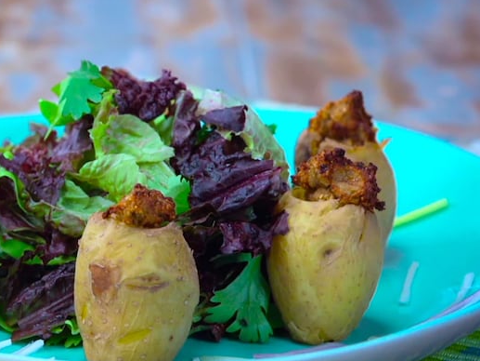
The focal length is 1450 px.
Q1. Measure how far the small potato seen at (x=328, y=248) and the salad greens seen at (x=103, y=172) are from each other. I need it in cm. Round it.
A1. 10

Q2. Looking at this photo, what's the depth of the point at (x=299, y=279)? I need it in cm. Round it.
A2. 57

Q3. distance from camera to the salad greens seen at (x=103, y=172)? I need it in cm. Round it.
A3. 60

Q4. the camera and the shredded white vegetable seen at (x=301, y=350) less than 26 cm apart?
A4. Nope.

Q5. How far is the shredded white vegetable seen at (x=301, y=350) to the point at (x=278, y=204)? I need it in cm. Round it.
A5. 6

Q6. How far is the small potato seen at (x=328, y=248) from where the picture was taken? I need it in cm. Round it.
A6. 56

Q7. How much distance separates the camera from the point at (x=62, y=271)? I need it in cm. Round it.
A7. 60

